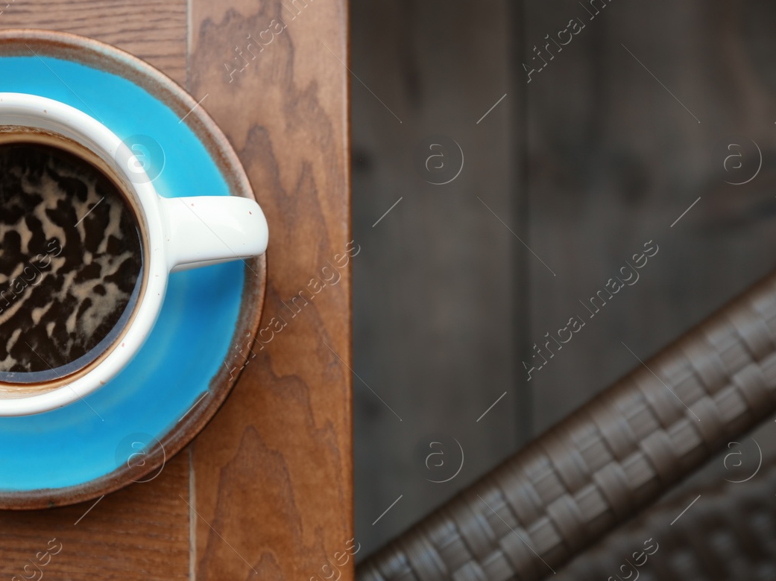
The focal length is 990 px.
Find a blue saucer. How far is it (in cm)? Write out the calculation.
Pixel: (84, 424)
Edge pixels: (6, 34), (34, 506)
Apparent size = sqrt((34 - 6)^2 + (506 - 34)^2) = 473 px
True size ≈ 14.6 cm
Depth = focal length * true size / apparent size = 990 * 14.6 / 473 = 30.6 cm
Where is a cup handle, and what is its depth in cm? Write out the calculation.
Pixel: (212, 229)
Edge pixels: (165, 233), (268, 227)
Apparent size = sqrt((268 - 165)^2 + (233 - 227)^2) = 103 px
True size ≈ 2.8 cm
Depth = focal length * true size / apparent size = 990 * 2.8 / 103 = 26.9 cm
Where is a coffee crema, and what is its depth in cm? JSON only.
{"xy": [20, 261], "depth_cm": 30.0}
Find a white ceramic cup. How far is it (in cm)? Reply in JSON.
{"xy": [50, 119], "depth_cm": 27.5}
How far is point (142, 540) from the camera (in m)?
0.318
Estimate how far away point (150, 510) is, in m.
0.318
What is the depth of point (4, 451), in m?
0.307
